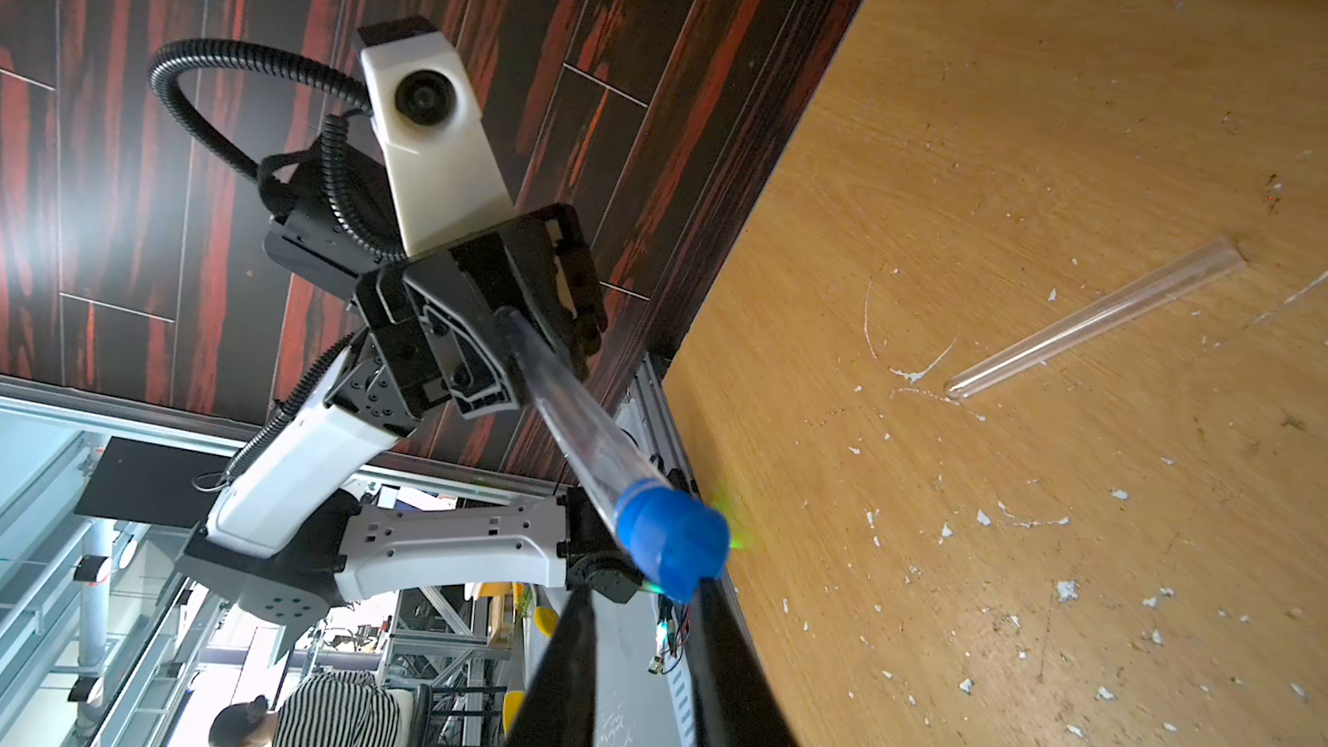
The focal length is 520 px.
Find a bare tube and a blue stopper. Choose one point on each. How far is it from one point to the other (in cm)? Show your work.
Bare tube: at (1096, 321), depth ~ 28.7 cm
Blue stopper: at (672, 544), depth ~ 10.1 cm
Difference across the image ~ 25.0 cm
Depth difference = 28.7 - 10.1 = 18.6 cm
Distance = sqrt(difference across the image**2 + depth difference**2) = sqrt(25.0**2 + 18.6**2) = 31.2 cm
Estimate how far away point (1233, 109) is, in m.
0.259
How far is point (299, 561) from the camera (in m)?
0.421
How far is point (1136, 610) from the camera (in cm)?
24.2
